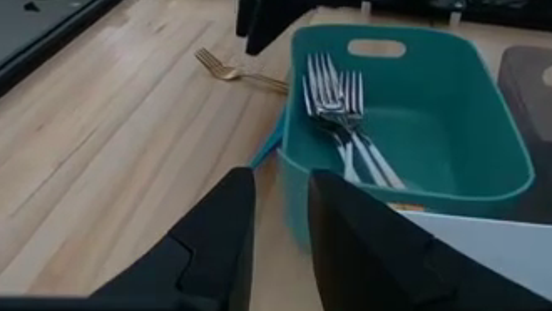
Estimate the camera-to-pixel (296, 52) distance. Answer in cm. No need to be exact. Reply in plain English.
44 centimetres, roughly.
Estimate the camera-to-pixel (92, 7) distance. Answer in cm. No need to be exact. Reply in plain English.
64 centimetres, roughly.
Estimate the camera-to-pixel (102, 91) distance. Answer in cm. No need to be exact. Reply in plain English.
51 centimetres, roughly.
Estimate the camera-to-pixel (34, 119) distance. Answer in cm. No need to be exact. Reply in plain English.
47 centimetres, roughly.
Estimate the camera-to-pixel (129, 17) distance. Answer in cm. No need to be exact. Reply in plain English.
65 centimetres, roughly.
